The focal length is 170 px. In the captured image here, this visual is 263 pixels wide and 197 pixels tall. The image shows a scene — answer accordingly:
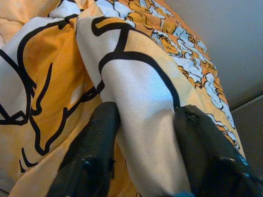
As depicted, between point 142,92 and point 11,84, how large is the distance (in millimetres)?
170

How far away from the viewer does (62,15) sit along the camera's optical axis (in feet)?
0.679

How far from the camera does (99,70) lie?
0.125 metres

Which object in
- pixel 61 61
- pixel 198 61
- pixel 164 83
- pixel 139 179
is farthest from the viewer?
pixel 198 61

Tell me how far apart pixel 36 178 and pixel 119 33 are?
18.6cm

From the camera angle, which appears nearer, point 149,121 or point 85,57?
point 149,121

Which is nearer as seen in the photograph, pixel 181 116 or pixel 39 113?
pixel 181 116

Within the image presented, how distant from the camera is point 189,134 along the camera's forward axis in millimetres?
76

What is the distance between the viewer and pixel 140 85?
0.103m

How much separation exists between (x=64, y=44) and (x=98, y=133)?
6.37 inches

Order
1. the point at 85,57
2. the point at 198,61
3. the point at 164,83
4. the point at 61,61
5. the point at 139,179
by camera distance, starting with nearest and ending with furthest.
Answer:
the point at 139,179
the point at 164,83
the point at 85,57
the point at 61,61
the point at 198,61

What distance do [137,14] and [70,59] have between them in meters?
0.518

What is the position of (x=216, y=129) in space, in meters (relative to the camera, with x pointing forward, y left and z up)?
(0.072, -0.036, -0.013)

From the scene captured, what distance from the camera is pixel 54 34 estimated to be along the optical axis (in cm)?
19.3

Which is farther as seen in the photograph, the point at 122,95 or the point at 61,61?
the point at 61,61

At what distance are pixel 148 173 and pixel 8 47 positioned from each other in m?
0.204

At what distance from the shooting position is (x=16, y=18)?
249mm

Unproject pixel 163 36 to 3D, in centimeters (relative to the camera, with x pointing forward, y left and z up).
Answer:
(71.0, -13.4, 26.9)

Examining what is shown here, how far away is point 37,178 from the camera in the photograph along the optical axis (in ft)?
0.627

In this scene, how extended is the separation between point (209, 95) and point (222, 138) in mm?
590

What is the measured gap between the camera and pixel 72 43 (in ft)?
0.647

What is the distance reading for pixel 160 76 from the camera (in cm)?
10.7

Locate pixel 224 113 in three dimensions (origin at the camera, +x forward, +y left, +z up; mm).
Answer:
(589, -327, -51)
